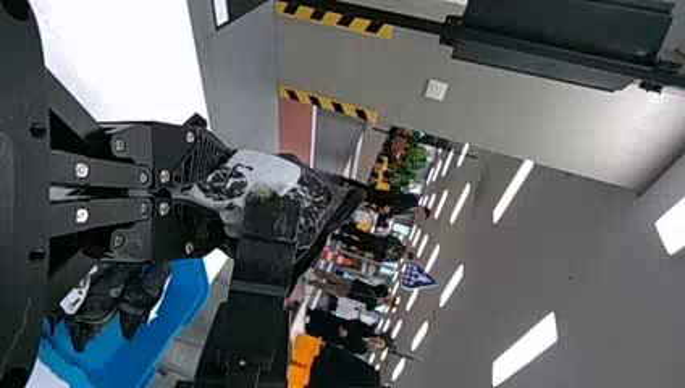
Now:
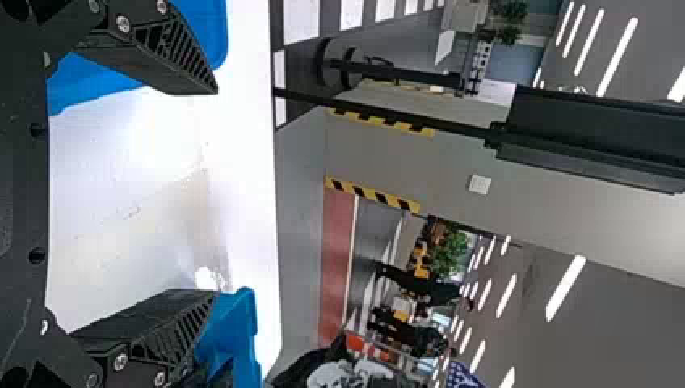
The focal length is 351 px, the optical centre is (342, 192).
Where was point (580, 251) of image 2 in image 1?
[528, 155]
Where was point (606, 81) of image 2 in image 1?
out of view
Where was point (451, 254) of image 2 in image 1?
[411, 168]
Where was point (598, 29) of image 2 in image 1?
out of view
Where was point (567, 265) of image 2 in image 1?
[516, 171]
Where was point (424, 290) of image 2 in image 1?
[383, 200]
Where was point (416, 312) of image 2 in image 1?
[377, 223]
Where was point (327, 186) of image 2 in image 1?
[281, 97]
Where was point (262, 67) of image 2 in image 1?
out of view
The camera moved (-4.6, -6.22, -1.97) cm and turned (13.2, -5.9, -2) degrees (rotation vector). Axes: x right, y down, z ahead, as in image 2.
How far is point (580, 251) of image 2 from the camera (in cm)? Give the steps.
Match in image 1: (528, 155)
Lens distortion: small
Without the rotation = (528, 155) rotated by (-13.2, 5.9, 2) degrees = (578, 244)
Parallax in y = 244 − 251 = -7 px, too small to triangulate
Depth ≈ 229.3 cm
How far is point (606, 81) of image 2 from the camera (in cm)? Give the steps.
Match in image 1: out of view, so can't triangulate
Depth ≈ 504.7 cm
